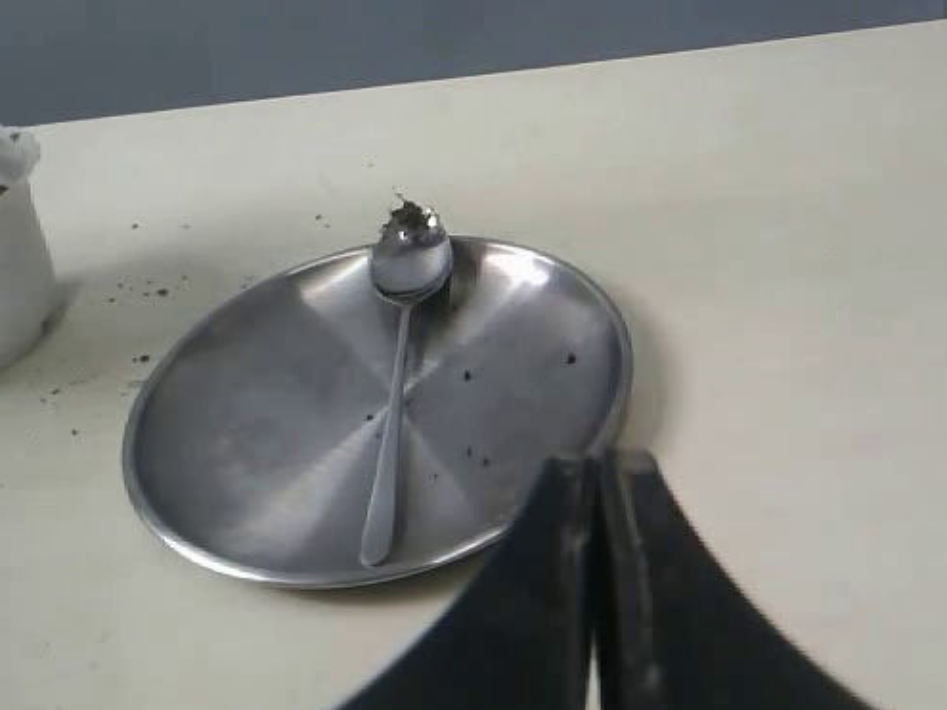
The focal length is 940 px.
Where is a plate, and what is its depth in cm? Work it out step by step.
Position in the image: (255, 421)
Edge pixels: (132, 502), (624, 323)
Apparent span = sqrt((624 - 132)^2 + (502 - 323)^2) = 524 px
Actual span: about 20.4 cm
Depth = focal length * actual span / apparent span = 940 * 20.4 / 524 = 36.6 cm
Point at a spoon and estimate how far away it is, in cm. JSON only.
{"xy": [412, 253], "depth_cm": 44.4}
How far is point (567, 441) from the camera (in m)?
0.375
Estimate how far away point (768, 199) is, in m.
0.523
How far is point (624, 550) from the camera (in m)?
0.090
